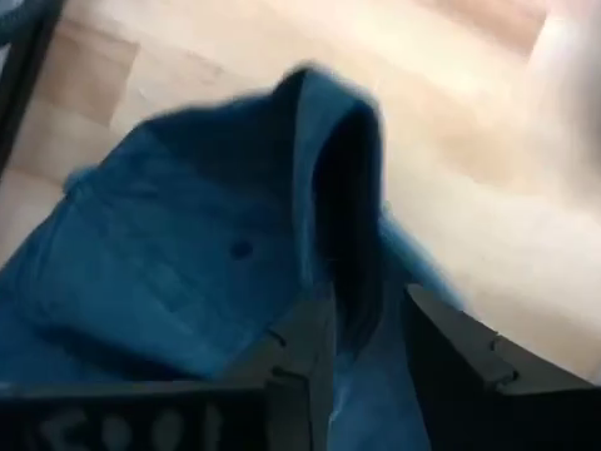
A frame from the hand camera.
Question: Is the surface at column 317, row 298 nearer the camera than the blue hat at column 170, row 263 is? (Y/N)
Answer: Y.

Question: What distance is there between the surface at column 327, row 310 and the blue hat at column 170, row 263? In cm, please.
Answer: About 12.1cm.

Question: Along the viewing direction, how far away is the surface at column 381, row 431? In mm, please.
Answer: About 201mm.

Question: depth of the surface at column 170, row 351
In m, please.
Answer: About 0.185m.

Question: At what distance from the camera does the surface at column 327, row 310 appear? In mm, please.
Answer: About 87mm.

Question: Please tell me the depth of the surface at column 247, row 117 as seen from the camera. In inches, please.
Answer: About 6.8in.

